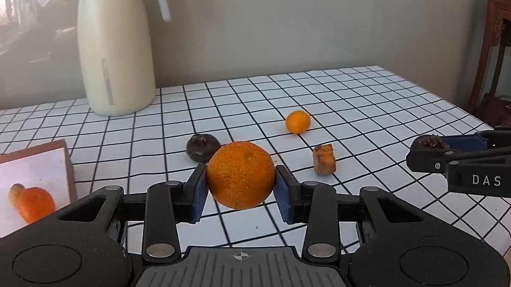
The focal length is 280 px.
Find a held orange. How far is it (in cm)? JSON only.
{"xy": [241, 175], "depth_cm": 12.7}
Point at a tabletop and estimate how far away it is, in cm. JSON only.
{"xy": [370, 101], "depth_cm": 48.8}
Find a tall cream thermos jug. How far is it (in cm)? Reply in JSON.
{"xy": [115, 35], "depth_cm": 38.8}
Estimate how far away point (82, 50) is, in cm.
39.4
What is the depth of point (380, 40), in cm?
69.3
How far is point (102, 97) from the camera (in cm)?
41.4
